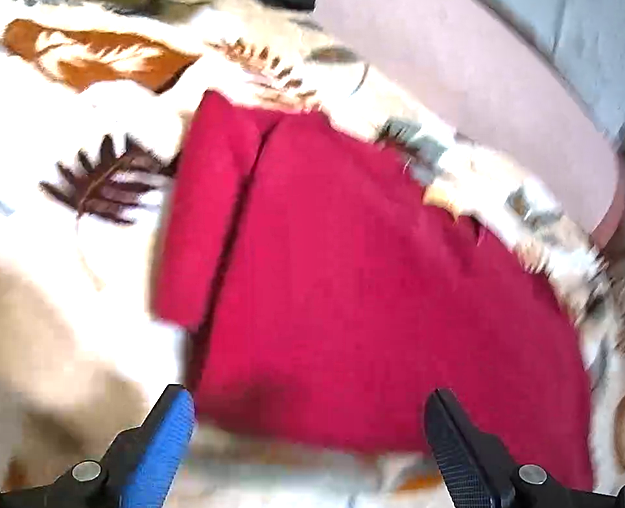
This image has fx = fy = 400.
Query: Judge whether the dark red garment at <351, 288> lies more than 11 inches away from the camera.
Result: no
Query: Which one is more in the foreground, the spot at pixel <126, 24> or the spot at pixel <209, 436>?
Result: the spot at pixel <209, 436>
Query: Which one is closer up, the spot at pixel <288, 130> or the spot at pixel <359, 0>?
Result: the spot at pixel <288, 130>
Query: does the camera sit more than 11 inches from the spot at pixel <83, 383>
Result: no
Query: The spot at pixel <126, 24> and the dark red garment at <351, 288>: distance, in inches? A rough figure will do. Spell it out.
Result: eleven inches
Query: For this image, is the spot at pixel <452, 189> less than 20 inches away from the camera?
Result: yes
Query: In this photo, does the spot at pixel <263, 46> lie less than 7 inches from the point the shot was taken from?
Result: no
